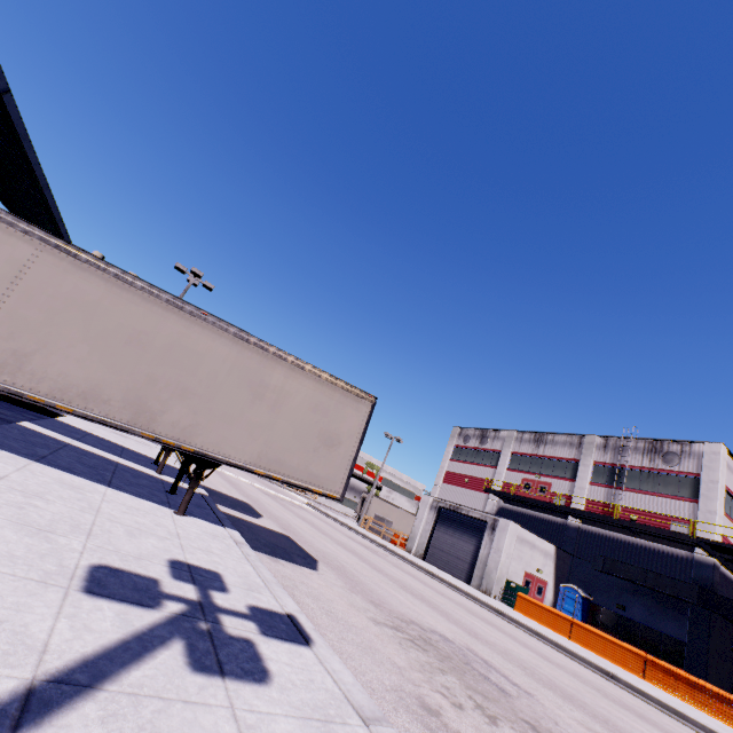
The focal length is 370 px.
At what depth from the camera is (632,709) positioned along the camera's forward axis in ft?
34.0

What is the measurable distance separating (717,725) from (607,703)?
294 inches

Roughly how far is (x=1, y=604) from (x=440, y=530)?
30544 mm

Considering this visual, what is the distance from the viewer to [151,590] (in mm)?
3779

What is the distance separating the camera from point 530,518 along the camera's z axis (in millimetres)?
32344

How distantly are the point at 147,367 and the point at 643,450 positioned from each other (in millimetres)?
33836

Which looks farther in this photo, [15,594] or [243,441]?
[243,441]

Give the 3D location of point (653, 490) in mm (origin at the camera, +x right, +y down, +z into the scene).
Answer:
(20793, 9006, 26562)

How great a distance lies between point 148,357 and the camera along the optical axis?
7312 mm

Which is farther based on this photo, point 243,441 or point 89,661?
point 243,441

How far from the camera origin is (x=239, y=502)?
16.2 m

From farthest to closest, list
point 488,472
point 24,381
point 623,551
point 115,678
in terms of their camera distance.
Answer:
point 488,472
point 623,551
point 24,381
point 115,678

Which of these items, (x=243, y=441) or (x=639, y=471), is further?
(x=639, y=471)

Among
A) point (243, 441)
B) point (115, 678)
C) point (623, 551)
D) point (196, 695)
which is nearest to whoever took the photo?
point (115, 678)

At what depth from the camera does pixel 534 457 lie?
35.3 meters

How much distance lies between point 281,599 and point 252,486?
86.5 ft

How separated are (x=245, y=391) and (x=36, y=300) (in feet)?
13.1

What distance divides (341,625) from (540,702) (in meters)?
4.34

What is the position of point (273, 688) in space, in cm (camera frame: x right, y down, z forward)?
(-78, 268, 304)

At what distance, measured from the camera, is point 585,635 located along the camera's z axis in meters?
18.6

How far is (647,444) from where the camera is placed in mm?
28266

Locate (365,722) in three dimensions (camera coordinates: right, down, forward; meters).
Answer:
(0.00, 3.05, 3.15)

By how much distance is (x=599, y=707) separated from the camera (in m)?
8.84
